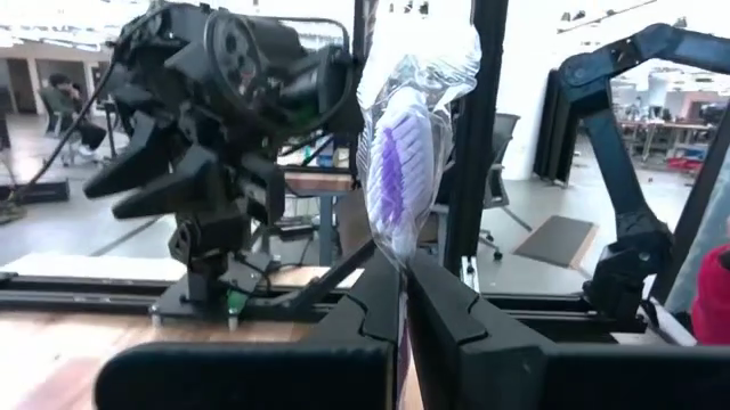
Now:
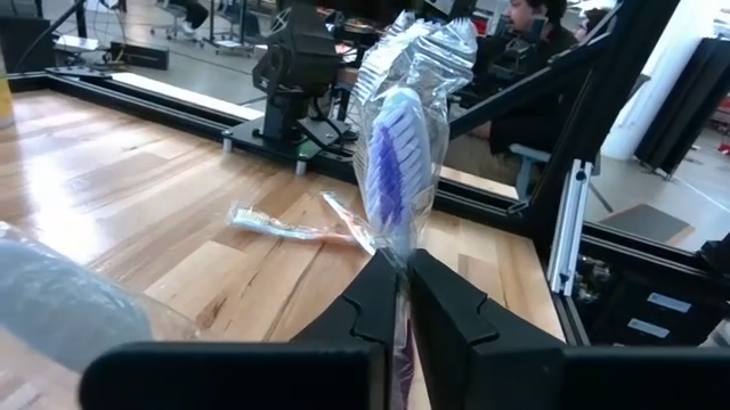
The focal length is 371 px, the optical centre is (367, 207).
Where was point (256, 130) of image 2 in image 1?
[182, 296]
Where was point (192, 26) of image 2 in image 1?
[90, 148]
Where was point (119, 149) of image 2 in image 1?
[41, 365]
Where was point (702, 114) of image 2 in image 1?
[571, 125]
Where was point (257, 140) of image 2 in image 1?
[185, 307]
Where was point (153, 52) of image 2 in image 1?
[50, 186]
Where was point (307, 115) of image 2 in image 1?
[228, 266]
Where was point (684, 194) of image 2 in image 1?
[582, 196]
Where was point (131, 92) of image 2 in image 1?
[42, 286]
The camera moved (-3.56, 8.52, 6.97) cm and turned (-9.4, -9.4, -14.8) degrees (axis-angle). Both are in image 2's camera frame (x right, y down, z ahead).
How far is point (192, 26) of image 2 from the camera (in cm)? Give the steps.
Match in image 1: (90, 148)
Lens distortion: small
Corrected for the turn = (90, 148) rotated by (9.4, 9.4, 14.8) degrees = (193, 34)
Disparity in y = 34 - 26 = 8 px, too small to triangulate
Depth ~ 478.7 cm
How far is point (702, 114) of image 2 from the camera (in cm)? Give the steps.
Match in image 1: (571, 125)
Lens distortion: small
Corrected for the turn = (571, 125) rotated by (9.4, 9.4, 14.8) degrees = (696, 119)
Disparity in x = 696 - 702 = -6 px, too small to triangulate
Depth ~ 400.0 cm
